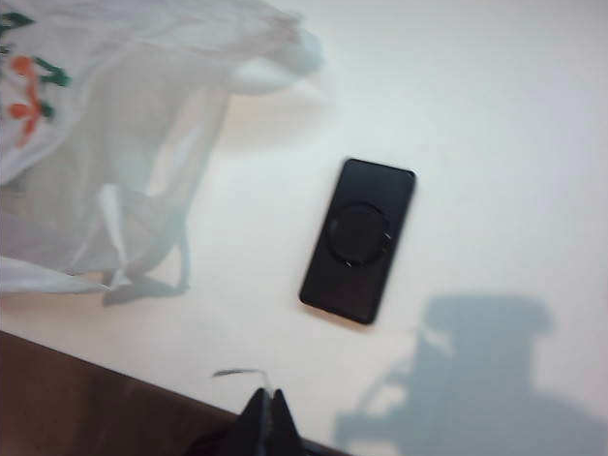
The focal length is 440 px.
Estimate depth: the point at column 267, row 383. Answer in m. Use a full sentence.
The point at column 267, row 383 sits 0.389 m from the camera.
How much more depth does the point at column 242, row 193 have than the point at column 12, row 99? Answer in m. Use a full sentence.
Along the optical axis, the point at column 242, row 193 is offset behind the point at column 12, row 99 by 0.081 m.
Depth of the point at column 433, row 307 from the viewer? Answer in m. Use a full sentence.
The distance between the lens and the point at column 433, row 307 is 0.369 m.
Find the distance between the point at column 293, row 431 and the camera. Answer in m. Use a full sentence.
In this image, the depth of the point at column 293, row 431 is roughly 0.081 m.
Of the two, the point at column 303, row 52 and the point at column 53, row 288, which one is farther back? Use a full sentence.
Out of the point at column 303, row 52 and the point at column 53, row 288, the one further from the camera is the point at column 303, row 52.
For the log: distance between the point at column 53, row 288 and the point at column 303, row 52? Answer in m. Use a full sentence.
distance from the point at column 53, row 288 to the point at column 303, row 52 is roughly 0.331 m
